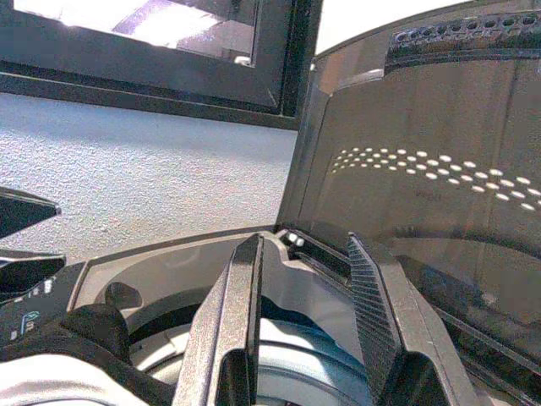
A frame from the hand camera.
Of pixel (32, 145) and pixel (195, 230), the one nearer the lens is pixel (32, 145).
The estimated depth of pixel (223, 161) from the camera is 60.6 centimetres.
Measured from the camera, pixel (438, 239) is 32.9 centimetres away.
For pixel (379, 154) versus pixel (510, 307), the deeper object is pixel (379, 154).
